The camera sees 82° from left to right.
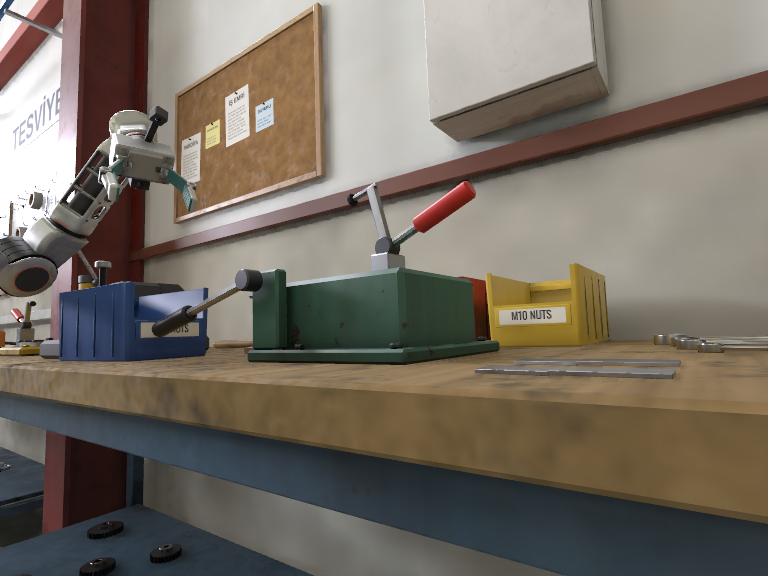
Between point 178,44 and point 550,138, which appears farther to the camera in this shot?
point 178,44

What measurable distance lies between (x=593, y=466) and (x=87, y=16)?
2.79 metres

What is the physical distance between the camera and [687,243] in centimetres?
84.5

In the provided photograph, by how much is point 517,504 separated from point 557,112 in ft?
3.16

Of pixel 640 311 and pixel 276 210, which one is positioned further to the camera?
pixel 276 210

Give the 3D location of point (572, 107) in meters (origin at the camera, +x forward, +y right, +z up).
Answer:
(0.985, 0.424, 0.406)

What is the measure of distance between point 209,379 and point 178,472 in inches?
69.23

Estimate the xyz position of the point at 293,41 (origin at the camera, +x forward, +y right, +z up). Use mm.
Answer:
(1541, -318, 866)

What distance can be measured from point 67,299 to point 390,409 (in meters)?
0.78

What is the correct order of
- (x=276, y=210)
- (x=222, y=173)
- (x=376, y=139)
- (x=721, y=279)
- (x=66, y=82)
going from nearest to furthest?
(x=721, y=279), (x=376, y=139), (x=276, y=210), (x=222, y=173), (x=66, y=82)

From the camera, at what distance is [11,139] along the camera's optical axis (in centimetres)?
352.7

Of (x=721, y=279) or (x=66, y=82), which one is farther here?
(x=66, y=82)

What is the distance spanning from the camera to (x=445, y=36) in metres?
1.02

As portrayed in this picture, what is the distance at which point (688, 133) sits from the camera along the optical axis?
0.85 metres

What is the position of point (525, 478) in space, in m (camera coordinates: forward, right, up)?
(0.216, 0.070, -0.094)

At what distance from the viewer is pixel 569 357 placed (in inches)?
17.34

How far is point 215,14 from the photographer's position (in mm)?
1875

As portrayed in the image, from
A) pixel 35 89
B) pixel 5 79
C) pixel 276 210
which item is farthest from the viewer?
pixel 5 79

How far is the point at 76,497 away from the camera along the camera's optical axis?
74.42 inches

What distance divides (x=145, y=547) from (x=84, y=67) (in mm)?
2086

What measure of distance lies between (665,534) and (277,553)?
5.017ft

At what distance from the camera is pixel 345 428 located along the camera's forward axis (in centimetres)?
28.4

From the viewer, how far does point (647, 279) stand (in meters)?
0.88
